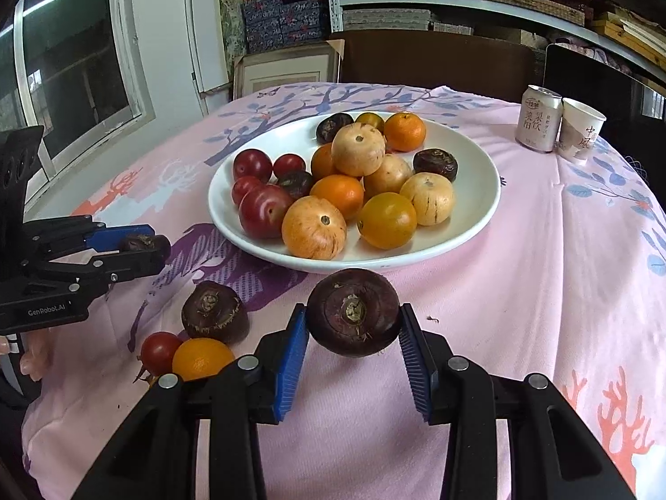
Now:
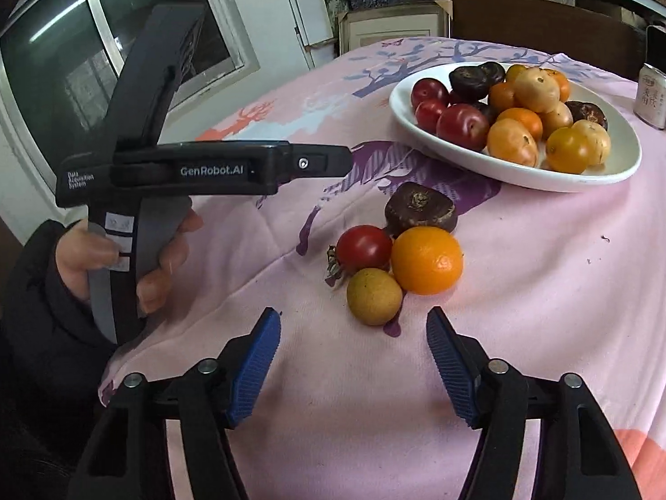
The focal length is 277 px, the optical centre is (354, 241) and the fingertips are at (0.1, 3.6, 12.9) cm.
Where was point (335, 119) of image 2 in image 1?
[181, 193]
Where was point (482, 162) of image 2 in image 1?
[268, 256]
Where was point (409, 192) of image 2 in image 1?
[201, 294]
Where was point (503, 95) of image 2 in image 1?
[323, 160]
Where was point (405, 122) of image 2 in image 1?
[211, 209]
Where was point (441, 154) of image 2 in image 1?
[240, 244]
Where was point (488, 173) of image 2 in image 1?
[282, 264]
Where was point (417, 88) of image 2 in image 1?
[236, 163]
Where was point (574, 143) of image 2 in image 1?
[393, 211]
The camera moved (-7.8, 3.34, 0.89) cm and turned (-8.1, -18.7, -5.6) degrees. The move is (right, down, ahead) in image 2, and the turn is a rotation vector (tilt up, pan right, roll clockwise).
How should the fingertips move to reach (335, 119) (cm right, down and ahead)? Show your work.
Match in image 1: (181, 193)
Lens distortion: too large to triangulate
Depth by eye ≈ 31.1 cm
Right of the camera ≈ -2.4 cm
Down from the camera ≈ -14.8 cm
From the fingertips = (right, down, depth) - fingertips = (-2.4, -14.8, 31.1) - (0.1, 3.6, 12.9) = (-2.5, -18.4, 18.2) cm
Between the fingers? no
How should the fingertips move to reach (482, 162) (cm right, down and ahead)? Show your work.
Match in image 1: (268, 256)
Lens distortion: too large to triangulate
Depth by eye ≈ 15.4 cm
Right of the camera ≈ 7.9 cm
Down from the camera ≈ -4.9 cm
From the fingertips = (right, down, depth) - fingertips = (7.9, -4.9, 15.4) - (0.1, 3.6, 12.9) = (7.8, -8.5, 2.5) cm
Between the fingers? no
